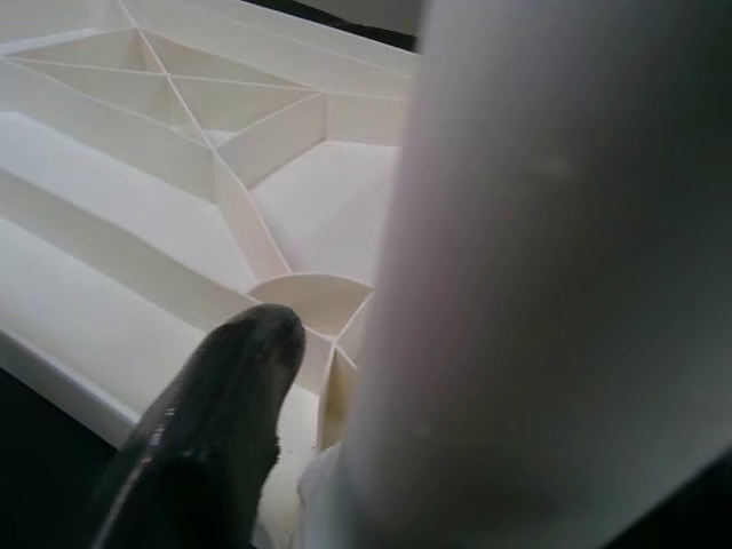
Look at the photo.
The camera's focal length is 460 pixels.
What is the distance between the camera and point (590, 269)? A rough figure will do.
101mm.
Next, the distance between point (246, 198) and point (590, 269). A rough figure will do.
135mm.
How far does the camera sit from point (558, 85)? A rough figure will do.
64mm.
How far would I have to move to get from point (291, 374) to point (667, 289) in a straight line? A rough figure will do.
80mm.
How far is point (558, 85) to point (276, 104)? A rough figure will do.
214mm.
